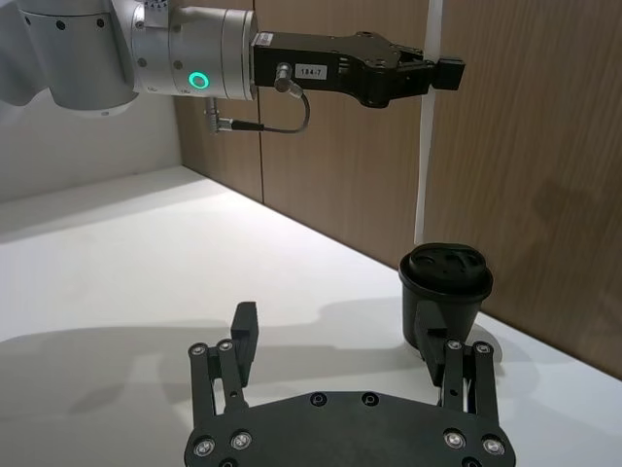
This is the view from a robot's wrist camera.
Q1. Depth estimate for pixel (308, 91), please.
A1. Approximately 58.5cm.

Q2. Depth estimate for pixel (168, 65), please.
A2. Approximately 24.6cm.

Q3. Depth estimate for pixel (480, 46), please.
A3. Approximately 38.3cm.

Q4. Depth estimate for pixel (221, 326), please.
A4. Approximately 45.0cm.

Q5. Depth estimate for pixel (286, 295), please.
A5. Approximately 50.4cm.

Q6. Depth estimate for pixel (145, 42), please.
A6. Approximately 23.8cm.

